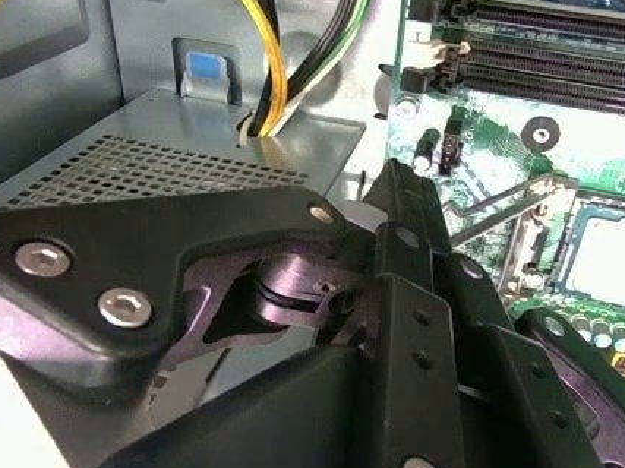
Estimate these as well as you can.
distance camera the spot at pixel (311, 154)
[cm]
19.0 cm

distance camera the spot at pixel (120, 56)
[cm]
22.5 cm

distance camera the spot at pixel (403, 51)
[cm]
16.3 cm

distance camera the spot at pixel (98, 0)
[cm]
21.1 cm

